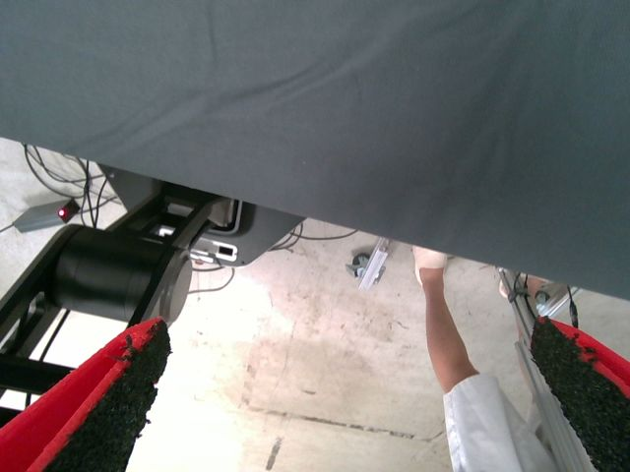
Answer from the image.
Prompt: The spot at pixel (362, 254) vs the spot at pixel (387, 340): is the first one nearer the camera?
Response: yes

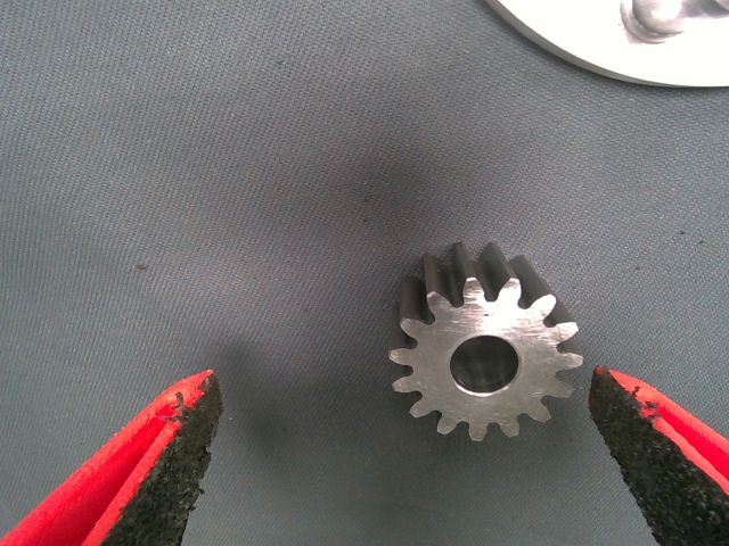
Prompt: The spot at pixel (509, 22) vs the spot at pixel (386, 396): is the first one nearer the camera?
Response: yes

